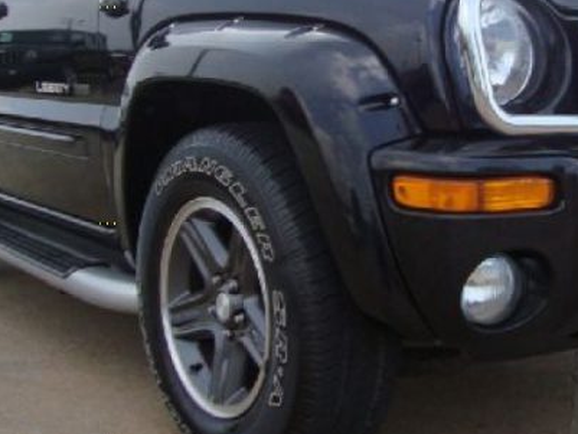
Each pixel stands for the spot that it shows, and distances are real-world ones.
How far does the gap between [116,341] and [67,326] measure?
330mm

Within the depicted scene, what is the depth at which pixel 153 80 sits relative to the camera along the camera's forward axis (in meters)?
2.74

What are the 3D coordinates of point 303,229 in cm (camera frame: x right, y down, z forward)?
(3, 3, 235)

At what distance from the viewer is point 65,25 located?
11.0 ft

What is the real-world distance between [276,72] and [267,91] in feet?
0.16

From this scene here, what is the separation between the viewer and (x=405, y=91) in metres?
2.14

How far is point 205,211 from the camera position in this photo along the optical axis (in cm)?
270

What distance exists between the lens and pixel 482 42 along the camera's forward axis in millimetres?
2045

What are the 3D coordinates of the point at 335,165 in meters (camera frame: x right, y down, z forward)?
(0.10, -0.11, 2.19)

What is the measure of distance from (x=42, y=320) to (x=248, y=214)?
2.12 m

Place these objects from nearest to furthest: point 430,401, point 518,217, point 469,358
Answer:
point 518,217
point 469,358
point 430,401

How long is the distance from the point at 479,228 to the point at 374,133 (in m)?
0.31

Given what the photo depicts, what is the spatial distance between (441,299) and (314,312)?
1.09 feet

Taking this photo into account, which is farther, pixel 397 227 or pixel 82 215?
pixel 82 215

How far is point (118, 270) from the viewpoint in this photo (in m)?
3.37

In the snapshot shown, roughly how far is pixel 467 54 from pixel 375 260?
48 cm

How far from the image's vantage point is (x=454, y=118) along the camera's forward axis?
6.88 ft

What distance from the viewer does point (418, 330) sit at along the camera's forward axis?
2.23m

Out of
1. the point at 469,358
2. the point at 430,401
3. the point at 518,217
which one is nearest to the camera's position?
the point at 518,217

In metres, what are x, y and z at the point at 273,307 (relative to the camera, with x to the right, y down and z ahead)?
(-0.04, 0.22, 2.44)

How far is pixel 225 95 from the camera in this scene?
8.68 ft

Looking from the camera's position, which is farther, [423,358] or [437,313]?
[423,358]

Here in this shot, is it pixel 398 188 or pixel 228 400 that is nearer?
pixel 398 188
